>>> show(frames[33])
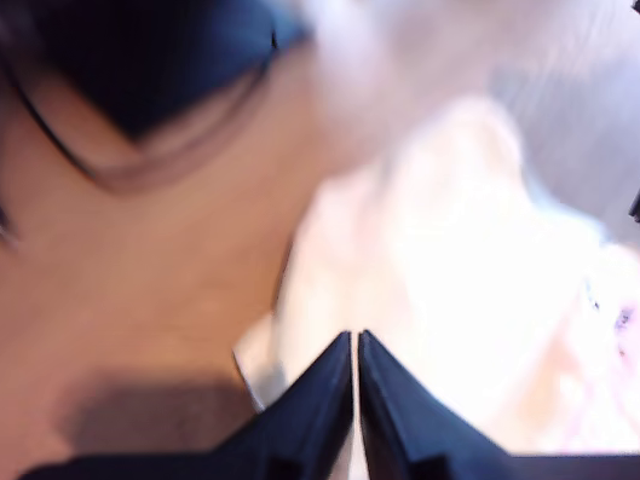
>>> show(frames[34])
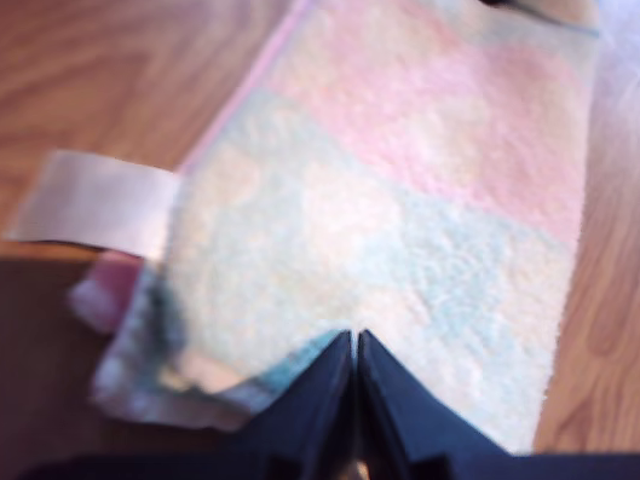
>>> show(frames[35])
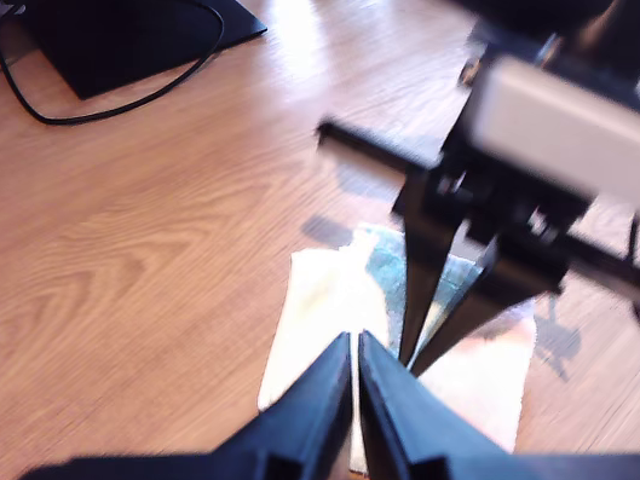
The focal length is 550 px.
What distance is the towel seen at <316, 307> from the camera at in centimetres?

Looks like 31.5 cm.

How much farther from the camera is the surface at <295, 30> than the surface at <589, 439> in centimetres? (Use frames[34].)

About 3.0 cm.

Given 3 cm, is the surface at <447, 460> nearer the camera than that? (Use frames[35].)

No.

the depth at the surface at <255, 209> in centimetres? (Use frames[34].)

15.5 cm.

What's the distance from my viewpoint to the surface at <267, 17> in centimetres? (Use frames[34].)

20.6 cm.

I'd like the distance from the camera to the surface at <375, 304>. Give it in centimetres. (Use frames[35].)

I'd say 31.5 cm.

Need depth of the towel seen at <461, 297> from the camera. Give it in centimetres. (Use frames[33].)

Somewhere near 30.8 cm.

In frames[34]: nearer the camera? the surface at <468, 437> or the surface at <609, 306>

The surface at <468, 437> is nearer the lens.

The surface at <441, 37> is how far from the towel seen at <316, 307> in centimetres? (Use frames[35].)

It's about 34.0 cm.

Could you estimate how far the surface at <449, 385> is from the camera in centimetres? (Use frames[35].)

Approximately 29.0 cm.

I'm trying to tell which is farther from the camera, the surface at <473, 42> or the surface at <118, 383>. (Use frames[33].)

I think the surface at <473, 42>.

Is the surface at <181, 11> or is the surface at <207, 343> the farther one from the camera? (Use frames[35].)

The surface at <181, 11> is deeper.

